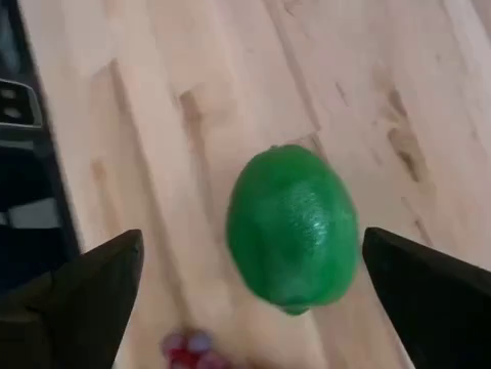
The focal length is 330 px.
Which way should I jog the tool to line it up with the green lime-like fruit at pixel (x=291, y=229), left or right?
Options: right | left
right
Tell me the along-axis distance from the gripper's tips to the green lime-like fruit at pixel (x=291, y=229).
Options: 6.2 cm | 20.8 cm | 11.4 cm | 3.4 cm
3.4 cm
